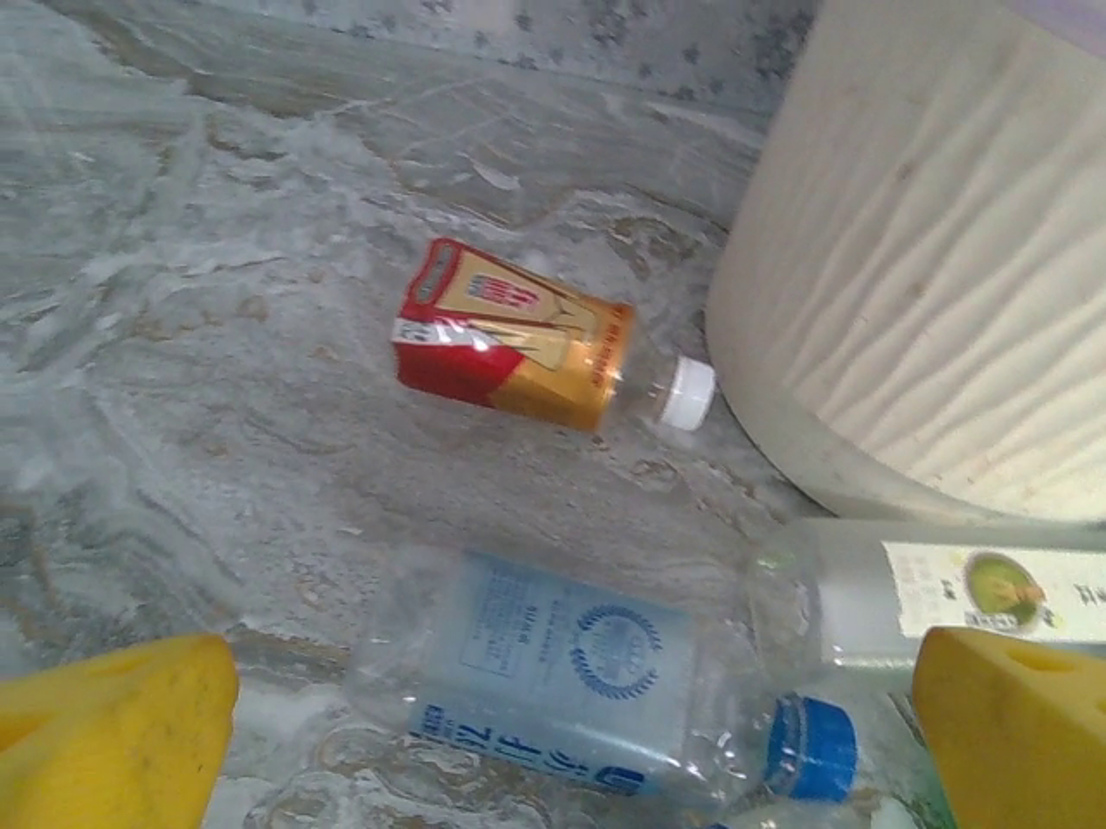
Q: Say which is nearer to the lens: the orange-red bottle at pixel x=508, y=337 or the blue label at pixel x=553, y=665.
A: The blue label
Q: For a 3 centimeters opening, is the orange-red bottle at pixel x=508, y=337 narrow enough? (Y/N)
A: N
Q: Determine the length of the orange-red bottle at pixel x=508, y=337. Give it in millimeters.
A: Approx. 130 millimeters
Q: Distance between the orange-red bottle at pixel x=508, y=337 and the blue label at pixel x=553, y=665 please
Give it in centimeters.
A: Approx. 12.4 centimeters
